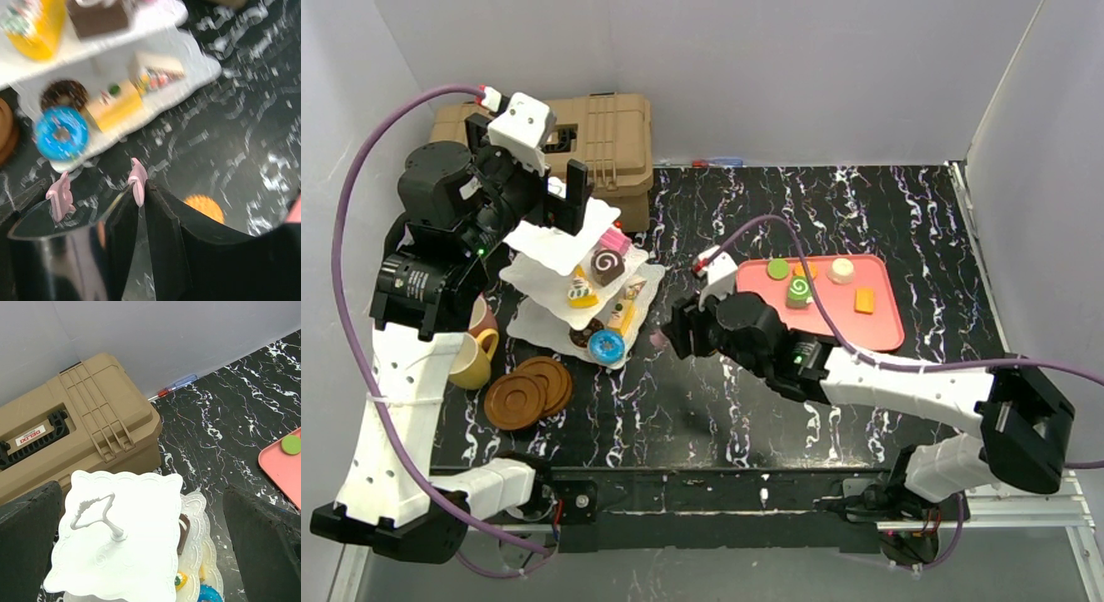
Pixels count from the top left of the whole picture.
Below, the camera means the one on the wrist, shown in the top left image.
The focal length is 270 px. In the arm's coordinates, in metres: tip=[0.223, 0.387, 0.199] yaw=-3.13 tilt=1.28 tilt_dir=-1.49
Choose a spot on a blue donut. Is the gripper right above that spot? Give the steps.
Blue donut: pixel (61, 132)
Going straight down, the gripper lands at: (141, 227)
Offset right in the image ≈ -0.085 m
Offset up in the image ≈ 0.109 m
Image right, in the arm's axes = (cos(yaw), sin(yaw)) = (cos(-3.13), sin(-3.13)) = (-1.000, -0.012)
Image up, in the arm's axes = (-sin(yaw), cos(yaw)) = (0.012, -1.000)
Move = offset right × image right + offset up × image up = -0.085 × (-1.000, -0.012) + 0.109 × (0.012, -1.000) = (0.086, -0.108) m
Goal = tip + move = (0.223, 0.387) + (0.086, -0.108) = (0.309, 0.279) m
Length of the move = √(0.086² + (-0.108)²) = 0.138 m
Lined up (within 0.02 m)? 0.138 ≥ 0.02, so no
